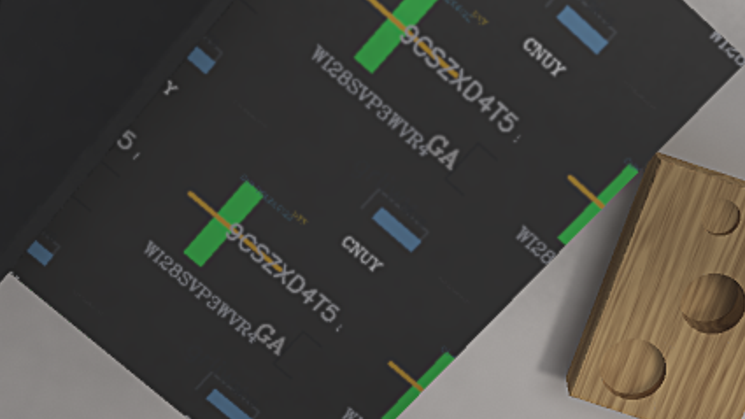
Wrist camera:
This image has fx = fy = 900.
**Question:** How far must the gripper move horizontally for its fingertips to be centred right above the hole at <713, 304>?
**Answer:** 0.094m.

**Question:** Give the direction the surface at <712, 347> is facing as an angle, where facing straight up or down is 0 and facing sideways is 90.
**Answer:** 0 degrees.

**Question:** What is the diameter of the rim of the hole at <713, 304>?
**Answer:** 0.023m.

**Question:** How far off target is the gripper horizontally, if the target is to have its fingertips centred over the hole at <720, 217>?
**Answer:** 0.085m.

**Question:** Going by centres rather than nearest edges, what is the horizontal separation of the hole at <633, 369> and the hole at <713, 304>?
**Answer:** 0.038m.

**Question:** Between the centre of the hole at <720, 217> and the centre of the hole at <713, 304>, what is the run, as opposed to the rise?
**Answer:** 0.033m.

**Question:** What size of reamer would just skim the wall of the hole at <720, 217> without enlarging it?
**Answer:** 0.014m.

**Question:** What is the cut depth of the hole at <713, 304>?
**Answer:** 0.011m.

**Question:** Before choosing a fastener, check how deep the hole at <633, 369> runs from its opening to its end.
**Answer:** 0.004m.

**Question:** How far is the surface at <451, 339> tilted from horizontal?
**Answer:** 0 degrees.

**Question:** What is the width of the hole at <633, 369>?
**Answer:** 0.024m.

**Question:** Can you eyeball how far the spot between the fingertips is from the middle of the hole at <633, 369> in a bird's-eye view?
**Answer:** 0.090m.

